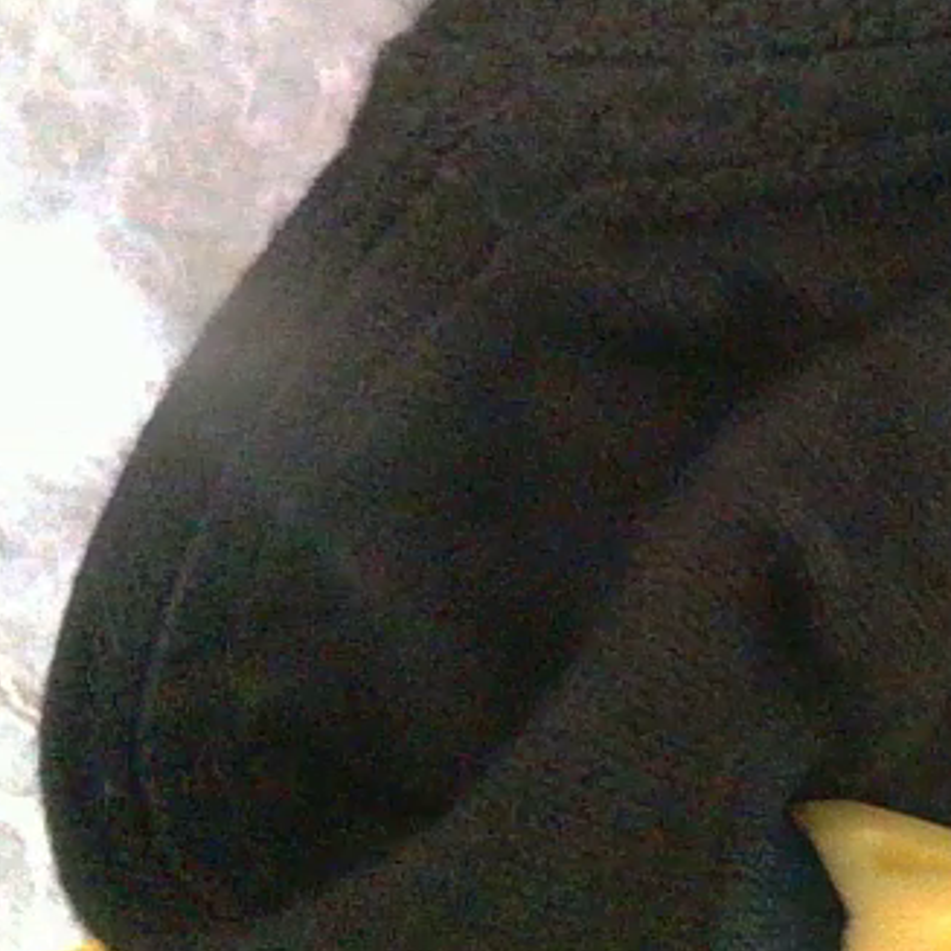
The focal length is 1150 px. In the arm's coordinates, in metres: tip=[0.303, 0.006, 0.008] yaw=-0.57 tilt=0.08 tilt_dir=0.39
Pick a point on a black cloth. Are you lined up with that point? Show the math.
Black cloth: at (914, 318)
Where the gripper would land: (640, 853)
Error right in the picture ≈ 0.019 m
Error up in the picture ≈ 0.044 m
Picture right, in the arm's axes = (cos(yaw), sin(yaw)) = (cos(-0.57), sin(-0.57)) = (0.842, -0.540)
Picture up, in the arm's axes = (-sin(yaw), cos(yaw)) = (0.540, 0.842)
Move = error right · picture right + error up · picture up = 0.019 · (0.842, -0.540) + 0.044 · (0.540, 0.842) = (0.040, 0.027) m
Target = tip + move = (0.303, 0.006) + (0.040, 0.027) = (0.343, 0.033) m
Distance to move = √(0.040² + 0.027²) = 0.048 m
Lined up (within 0.02 m)? 0.048 ≥ 0.02, so no
